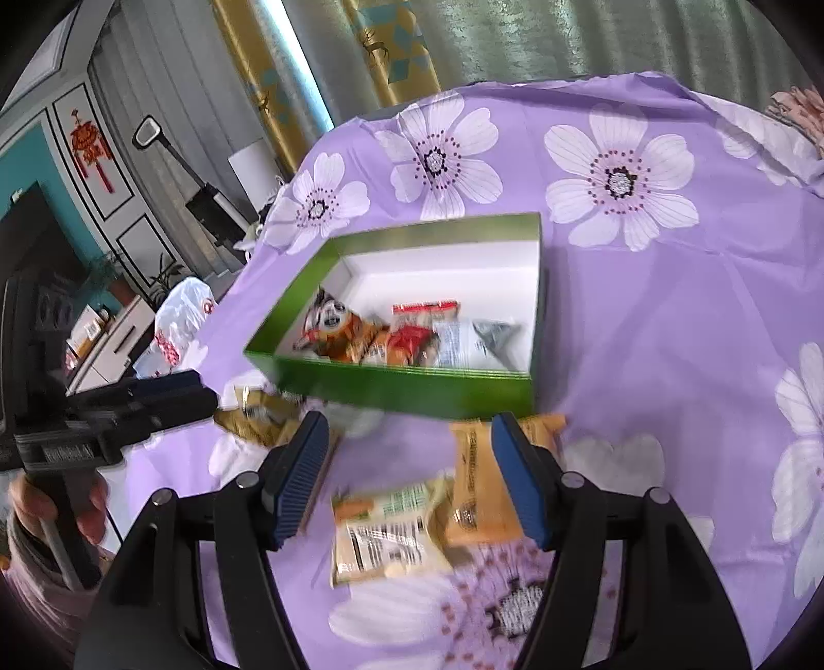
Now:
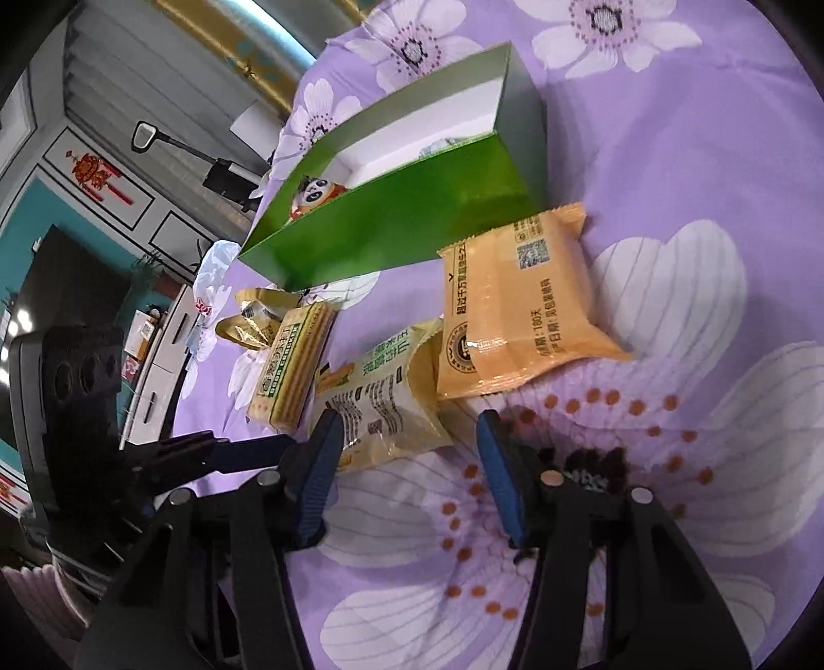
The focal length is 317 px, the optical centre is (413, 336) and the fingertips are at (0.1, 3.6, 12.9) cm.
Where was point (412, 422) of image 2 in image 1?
[429, 559]
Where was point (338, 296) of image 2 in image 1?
[341, 422]
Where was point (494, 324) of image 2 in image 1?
[495, 507]
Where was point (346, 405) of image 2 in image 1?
[370, 536]
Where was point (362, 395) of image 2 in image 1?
[388, 533]
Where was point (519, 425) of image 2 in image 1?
[497, 561]
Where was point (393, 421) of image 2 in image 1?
[413, 556]
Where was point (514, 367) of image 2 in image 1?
[503, 533]
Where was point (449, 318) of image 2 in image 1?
[460, 490]
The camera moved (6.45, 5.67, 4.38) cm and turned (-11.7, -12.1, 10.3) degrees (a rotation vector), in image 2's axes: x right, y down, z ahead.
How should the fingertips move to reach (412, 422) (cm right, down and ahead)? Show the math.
Match in image 1: (429, 559)
Lens distortion: too large to triangulate
Depth ~ 12.7 cm
Right of the camera = (x - centre x) * depth / focal length = (412 - 413) * 12.7 / 317 = 0.0 cm
Down from the camera = (y - centre y) * depth / focal length = (422 - 336) * 12.7 / 317 = 3.4 cm
Offset = (right, down, depth) - fingertips = (0.0, 3.4, 12.7) - (0.1, 3.6, 12.9) = (-0.1, -0.2, -0.2) cm
Between the fingers? yes
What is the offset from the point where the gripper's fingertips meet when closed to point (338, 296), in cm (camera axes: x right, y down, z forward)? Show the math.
Match in image 1: (341, 422)
Lens distortion: small
Without the rotation = (341, 422) rotated by (11.7, 12.1, -10.3) degrees = (420, 359)
Parallax in x = 420 - 338 = 82 px
Pixels from centre = 420 - 413 = 7 px
Depth = (focal length * move right - pixels from centre * move ahead) / parallax = (317 * 6.45 - 7 * 4.38) / 82 = (2044.65 - 30.66) / 82 = 2013.99 / 82 = 24.6 cm
Right of the camera ~ -6.0 cm
Down from the camera ~ -3.2 cm
Offset = (right, down, depth) - fingertips = (-6.0, -3.2, 24.6) - (0.1, 3.6, 12.9) = (-6.1, -6.8, 11.7) cm
Between the fingers? no
